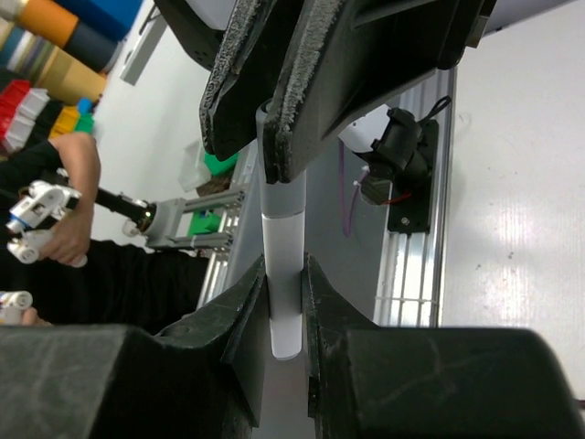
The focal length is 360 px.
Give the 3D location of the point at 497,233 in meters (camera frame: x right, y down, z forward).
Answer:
(0.266, 0.022, 0.477)

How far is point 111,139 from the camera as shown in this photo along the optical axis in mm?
1965

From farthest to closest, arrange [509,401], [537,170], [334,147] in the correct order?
[334,147] > [537,170] > [509,401]

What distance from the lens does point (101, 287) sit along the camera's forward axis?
3.028 ft

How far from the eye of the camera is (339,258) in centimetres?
63.7

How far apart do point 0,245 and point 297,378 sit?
70.0cm

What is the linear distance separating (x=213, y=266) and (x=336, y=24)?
0.870 meters

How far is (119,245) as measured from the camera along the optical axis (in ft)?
3.420

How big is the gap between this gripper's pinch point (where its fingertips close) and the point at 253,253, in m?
0.667

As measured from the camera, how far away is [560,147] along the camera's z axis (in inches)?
18.25

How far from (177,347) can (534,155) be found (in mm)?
562

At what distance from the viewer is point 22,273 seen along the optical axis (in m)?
0.792

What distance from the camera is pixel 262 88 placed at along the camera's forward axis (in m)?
0.075

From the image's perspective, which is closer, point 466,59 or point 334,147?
point 466,59

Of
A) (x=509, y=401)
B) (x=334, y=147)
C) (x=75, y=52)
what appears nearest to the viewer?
(x=509, y=401)

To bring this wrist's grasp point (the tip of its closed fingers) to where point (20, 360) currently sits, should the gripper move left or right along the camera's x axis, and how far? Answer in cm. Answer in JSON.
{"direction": "left", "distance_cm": 2.0}

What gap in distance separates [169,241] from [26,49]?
5.625 ft

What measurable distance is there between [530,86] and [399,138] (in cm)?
22.8

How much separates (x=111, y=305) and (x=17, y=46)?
1.807 meters

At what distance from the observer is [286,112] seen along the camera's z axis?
66mm

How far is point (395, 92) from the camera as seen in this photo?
4.06 inches

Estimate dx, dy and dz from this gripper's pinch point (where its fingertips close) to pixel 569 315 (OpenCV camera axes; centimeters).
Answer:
(30.5, 9.1, 24.5)

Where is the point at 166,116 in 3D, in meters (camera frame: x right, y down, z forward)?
(-0.753, -0.575, 2.035)

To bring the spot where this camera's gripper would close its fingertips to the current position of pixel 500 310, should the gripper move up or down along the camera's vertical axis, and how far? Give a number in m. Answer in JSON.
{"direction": "down", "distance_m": 0.097}

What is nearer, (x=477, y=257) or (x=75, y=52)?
(x=477, y=257)

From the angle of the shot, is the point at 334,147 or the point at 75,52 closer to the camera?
the point at 334,147

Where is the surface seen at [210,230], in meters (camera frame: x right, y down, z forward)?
(-0.236, 0.036, 0.959)
